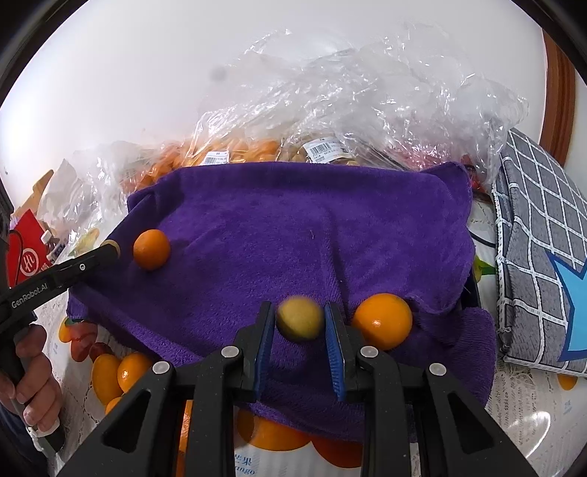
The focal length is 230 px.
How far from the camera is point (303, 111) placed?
0.942 ft

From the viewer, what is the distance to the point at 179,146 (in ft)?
1.205

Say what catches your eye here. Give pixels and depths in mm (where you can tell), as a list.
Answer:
- orange [384, 320]: 105 mm
- grey checked cushion [535, 257]
- red packet [27, 257]

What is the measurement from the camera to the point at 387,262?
0.163 m

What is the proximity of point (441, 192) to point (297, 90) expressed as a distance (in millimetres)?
242

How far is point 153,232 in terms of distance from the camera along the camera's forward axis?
7.36 inches

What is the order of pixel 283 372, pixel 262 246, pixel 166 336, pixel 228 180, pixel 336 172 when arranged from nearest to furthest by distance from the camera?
pixel 283 372
pixel 166 336
pixel 262 246
pixel 336 172
pixel 228 180

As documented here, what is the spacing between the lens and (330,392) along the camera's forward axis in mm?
101

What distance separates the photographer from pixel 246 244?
7.83 inches

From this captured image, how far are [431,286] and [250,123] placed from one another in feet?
1.018

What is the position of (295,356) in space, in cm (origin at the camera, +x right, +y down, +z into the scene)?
(0.1, 6.9, 12.1)

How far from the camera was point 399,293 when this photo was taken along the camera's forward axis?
5.44 inches

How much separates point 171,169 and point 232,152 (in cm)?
14.0

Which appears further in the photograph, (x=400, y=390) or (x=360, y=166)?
(x=360, y=166)

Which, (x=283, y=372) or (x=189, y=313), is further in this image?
(x=189, y=313)

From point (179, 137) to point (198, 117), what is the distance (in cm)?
8.8

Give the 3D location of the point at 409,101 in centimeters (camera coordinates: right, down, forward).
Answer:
(13.5, -16.4, 21.0)

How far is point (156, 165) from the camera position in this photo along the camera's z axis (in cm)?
32.9
